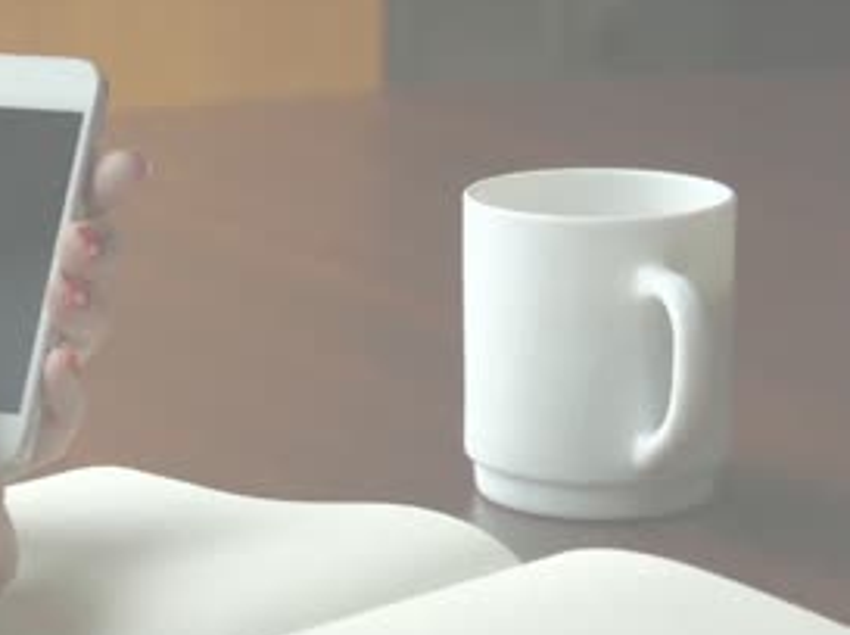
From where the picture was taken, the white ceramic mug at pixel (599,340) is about 1.2m away.
